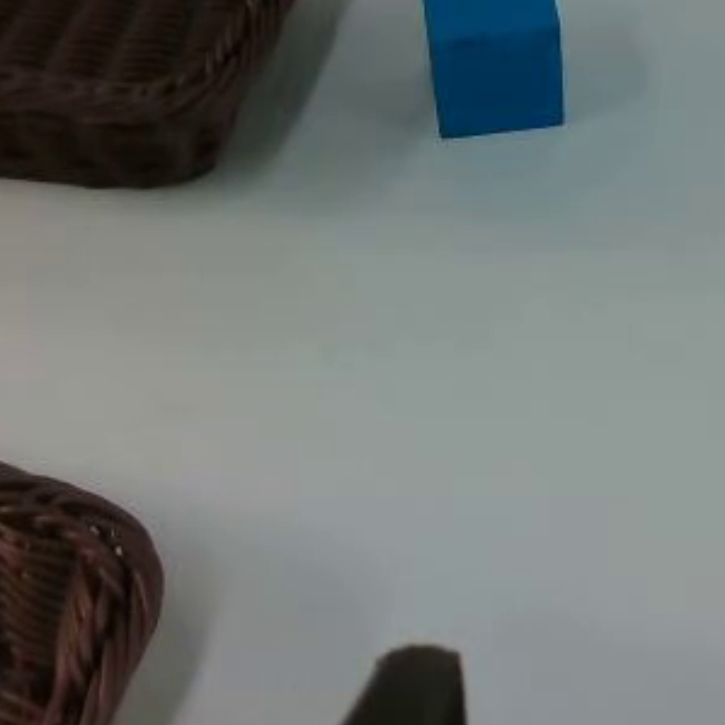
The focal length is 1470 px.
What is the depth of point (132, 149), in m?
0.537
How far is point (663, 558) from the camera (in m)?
0.452
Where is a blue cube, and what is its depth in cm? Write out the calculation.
Position in the image: (491, 10)
Endpoints: (431, 51), (558, 36)
Size in pixels = sqrt((558 - 431)**2 + (51 - 36)**2) = 128 px
Real size ~ 4.8 cm
Depth = focal length * real size / size in pixels = 1470 * 4.8 / 128 = 55.1 cm
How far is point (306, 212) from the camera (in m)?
0.558
